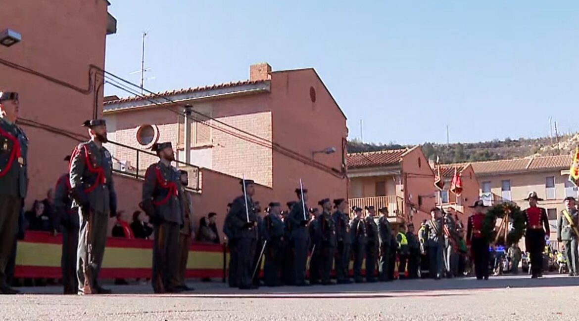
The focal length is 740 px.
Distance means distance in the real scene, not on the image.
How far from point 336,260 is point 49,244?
7337 mm

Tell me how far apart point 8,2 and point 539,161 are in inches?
2459

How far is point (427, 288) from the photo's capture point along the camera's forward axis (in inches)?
483

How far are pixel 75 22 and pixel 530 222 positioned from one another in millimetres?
11474

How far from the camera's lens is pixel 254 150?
26.0 meters

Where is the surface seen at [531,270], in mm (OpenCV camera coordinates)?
(5309, 2413, 16312)

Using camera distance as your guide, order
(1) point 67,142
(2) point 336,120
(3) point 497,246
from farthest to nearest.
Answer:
(2) point 336,120 → (3) point 497,246 → (1) point 67,142

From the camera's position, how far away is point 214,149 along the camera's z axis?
26.5 meters

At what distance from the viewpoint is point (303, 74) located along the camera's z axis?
96.9 feet

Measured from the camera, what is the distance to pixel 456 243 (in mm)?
21188

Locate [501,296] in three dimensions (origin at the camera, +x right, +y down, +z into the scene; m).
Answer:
(2.54, 1.63, 8.95)

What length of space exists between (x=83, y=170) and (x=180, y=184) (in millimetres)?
2063

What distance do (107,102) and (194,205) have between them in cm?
1057

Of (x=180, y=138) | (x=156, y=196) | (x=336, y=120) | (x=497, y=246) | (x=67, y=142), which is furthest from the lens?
(x=336, y=120)

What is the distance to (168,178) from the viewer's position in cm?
992

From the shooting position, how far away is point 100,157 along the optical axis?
28.2 feet

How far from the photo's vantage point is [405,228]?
75.2 feet

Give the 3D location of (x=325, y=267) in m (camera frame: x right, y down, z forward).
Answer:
(0.77, 2.30, 16.00)

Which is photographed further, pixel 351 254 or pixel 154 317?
pixel 351 254

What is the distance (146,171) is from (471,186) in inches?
2208

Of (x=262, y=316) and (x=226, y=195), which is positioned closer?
(x=262, y=316)

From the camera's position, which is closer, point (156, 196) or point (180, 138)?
point (156, 196)

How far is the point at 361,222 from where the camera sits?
17.8 metres
